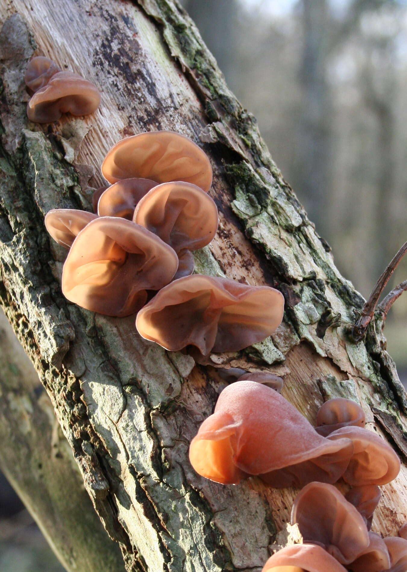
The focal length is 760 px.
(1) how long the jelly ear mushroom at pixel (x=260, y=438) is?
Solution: 6.0 centimeters.
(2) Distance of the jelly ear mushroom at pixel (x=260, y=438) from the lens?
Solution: 29.2 centimeters.
